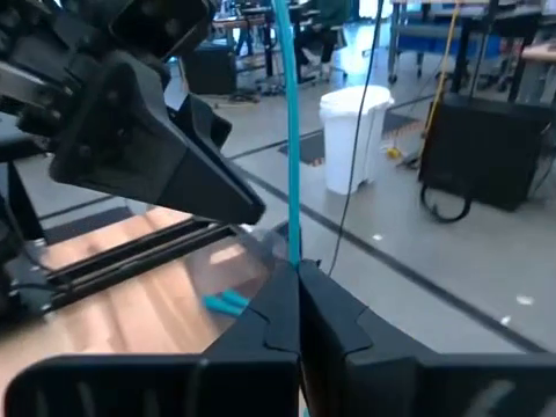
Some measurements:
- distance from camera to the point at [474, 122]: 2.03 meters.
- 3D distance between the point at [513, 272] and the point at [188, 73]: 3.93 meters.
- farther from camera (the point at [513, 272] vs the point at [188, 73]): The point at [188, 73].
